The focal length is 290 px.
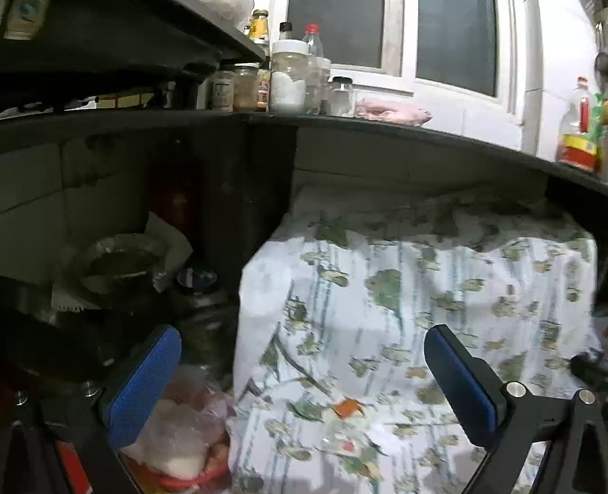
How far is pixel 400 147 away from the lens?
2.217ft

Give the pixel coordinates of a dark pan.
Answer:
(42, 339)

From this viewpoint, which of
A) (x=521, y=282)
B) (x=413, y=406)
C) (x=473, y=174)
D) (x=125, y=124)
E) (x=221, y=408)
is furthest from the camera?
(x=473, y=174)

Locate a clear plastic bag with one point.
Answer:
[179,425]

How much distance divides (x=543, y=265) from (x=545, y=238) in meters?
0.06

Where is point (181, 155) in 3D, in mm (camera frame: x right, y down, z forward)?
(-313, -234, 677)

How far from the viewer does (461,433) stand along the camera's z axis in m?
0.40

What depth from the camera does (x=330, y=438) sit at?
0.40 meters

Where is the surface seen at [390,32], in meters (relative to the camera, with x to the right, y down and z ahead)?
(0.250, -0.611, 0.643)

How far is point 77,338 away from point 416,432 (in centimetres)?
64.2

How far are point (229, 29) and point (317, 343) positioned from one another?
46.5 cm

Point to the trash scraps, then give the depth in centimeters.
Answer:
(346,425), 42.7 centimeters

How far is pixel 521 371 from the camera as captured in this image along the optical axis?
1.300 ft

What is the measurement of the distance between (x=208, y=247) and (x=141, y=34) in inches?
18.90

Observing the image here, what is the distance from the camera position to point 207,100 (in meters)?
0.46

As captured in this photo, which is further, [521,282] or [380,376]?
[380,376]

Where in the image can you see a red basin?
(190, 477)

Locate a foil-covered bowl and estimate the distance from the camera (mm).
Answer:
(123, 257), 566 mm

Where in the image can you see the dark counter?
(398, 131)

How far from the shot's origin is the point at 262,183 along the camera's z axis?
0.53 m

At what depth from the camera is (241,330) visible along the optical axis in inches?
17.07

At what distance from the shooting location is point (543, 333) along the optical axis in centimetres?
37.8
